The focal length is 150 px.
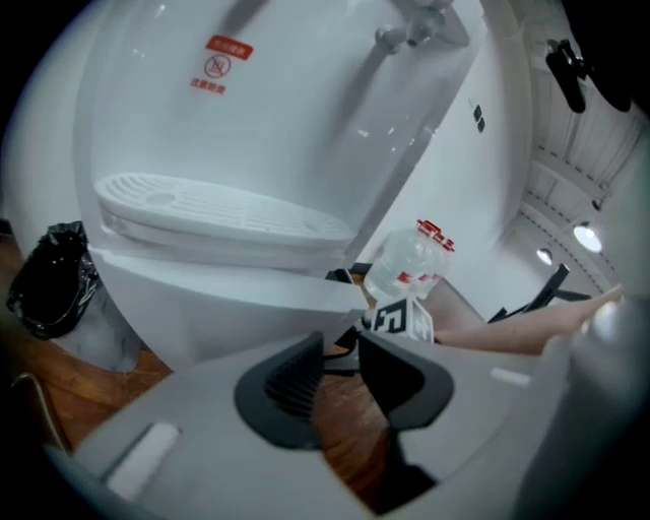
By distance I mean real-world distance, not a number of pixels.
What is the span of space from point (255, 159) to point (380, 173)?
0.12 m

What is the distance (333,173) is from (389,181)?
0.199 ft

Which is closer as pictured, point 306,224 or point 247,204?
point 247,204

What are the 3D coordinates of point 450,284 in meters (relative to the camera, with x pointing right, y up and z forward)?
(1.831, -0.399, 1.935)

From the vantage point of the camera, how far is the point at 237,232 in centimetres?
8.5

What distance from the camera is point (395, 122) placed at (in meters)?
0.12

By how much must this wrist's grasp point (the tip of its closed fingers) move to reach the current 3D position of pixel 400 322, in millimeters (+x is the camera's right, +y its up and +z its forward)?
(76, -22, 53)

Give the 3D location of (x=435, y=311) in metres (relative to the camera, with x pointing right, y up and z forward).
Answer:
(0.916, -0.458, 1.127)

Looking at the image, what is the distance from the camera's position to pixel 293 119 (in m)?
0.10

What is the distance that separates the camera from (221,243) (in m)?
0.09

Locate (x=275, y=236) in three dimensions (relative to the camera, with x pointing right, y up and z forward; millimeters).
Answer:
(-37, 15, 100)

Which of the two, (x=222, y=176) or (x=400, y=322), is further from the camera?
(x=400, y=322)

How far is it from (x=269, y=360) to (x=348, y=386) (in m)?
0.51

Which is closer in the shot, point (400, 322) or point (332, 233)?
point (332, 233)

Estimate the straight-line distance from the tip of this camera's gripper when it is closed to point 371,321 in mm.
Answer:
123

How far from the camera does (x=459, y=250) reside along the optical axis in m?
1.63

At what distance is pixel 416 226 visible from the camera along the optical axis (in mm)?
775

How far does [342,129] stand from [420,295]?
131.8 centimetres

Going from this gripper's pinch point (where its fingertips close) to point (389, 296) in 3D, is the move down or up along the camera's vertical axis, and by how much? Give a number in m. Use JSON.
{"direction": "down", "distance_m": 0.164}

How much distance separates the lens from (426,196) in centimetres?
79.0

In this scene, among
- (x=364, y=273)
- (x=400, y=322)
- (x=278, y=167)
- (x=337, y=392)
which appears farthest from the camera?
(x=364, y=273)

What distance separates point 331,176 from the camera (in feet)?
0.47

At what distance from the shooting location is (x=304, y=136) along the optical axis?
0.11m

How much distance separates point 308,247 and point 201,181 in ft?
0.35

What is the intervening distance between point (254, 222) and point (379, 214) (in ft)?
0.45

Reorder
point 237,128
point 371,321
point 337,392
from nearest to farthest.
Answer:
1. point 237,128
2. point 371,321
3. point 337,392

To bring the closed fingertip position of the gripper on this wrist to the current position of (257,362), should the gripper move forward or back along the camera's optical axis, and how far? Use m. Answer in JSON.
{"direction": "back", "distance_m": 0.046}
